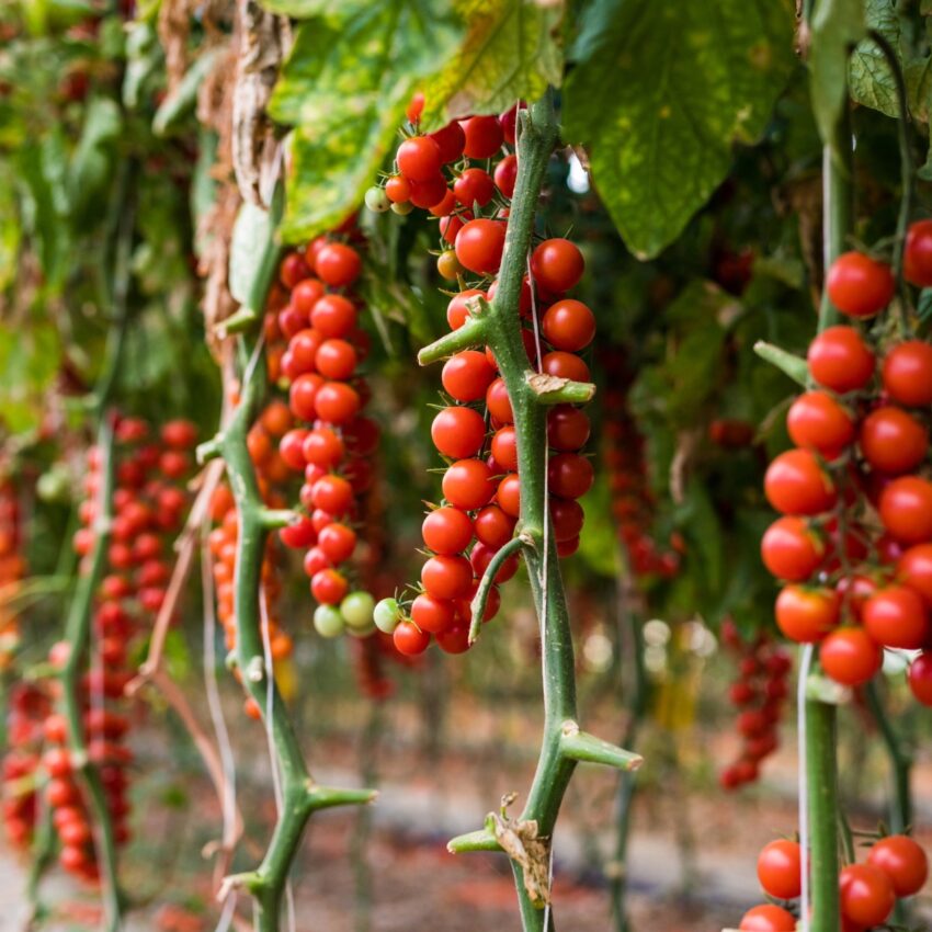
In the real world, how wide is the small round tomato at pixel column 798, row 484?
approx. 1.2 inches
In the real world, how wide is the cherry tomato at pixel column 840, row 360?
approx. 1.1 inches
In the real world, how wide is the vine stem at pixel column 536, row 545?
approx. 0.5 inches
Which is nearer to the camera, would you say: the cherry tomato at pixel column 840, row 360 or the vine stem at pixel column 536, row 545?
the cherry tomato
As seen in the photo, which lies farther from the camera: the small round tomato at pixel column 798, row 484 or the tomato cluster at pixel column 477, row 377?
the tomato cluster
